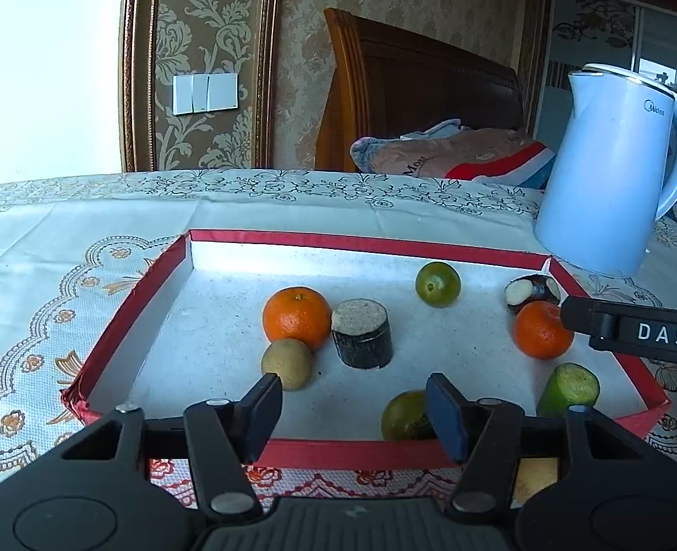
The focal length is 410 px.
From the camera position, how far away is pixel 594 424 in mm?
78

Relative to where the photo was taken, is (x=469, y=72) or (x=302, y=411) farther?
(x=469, y=72)

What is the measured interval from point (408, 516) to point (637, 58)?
390.0 cm

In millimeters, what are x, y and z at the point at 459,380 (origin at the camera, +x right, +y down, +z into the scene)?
(74, 64, 240)

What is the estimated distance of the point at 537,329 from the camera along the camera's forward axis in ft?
0.821

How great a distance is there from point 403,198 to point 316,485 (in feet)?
1.390

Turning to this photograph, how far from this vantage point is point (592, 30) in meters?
2.594

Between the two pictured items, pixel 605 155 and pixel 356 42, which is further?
pixel 356 42

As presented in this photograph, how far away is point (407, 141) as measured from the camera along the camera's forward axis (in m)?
1.238

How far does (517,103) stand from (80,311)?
2.767 meters

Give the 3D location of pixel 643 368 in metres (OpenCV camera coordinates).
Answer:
(0.194, 0.059, 0.207)

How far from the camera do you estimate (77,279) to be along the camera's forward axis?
0.305m

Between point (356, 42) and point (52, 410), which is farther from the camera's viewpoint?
point (356, 42)

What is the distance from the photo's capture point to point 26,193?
0.494 metres

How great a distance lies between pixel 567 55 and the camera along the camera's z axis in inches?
111.67

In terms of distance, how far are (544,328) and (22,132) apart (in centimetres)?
92.3

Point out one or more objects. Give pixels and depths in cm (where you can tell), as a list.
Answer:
- dark cut cylinder [362, 334]: 22.7 cm
- brown round fruit [286, 364]
- cucumber stub [568, 389]: 19.5 cm
- green-brown fruit [406, 416]: 17.6 cm
- green citrus [437, 284]: 29.5 cm
- red-rimmed white tray [134, 302]: 23.5 cm

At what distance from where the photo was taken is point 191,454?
0.243ft
